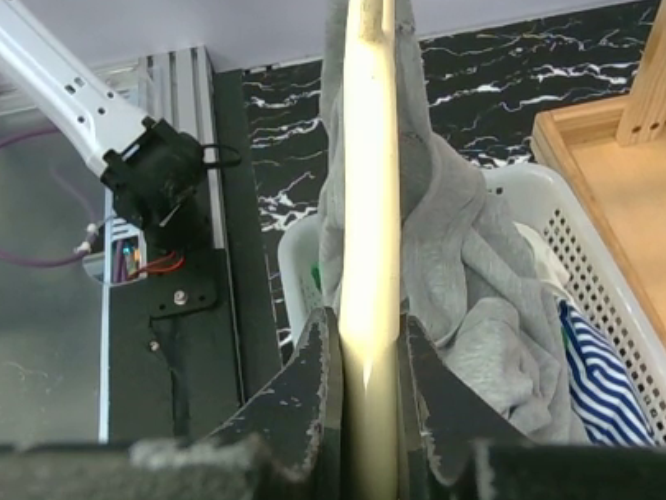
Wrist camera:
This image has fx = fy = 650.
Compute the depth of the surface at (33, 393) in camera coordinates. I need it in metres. 0.631 metres.
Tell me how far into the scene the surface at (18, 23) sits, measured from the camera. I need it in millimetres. 541 millimetres.
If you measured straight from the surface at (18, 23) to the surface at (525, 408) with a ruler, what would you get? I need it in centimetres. 49.3 centimetres.
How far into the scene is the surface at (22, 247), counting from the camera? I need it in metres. 0.730 metres.
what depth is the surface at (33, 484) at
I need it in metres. 0.034 metres.
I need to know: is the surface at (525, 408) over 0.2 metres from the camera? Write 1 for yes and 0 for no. 1
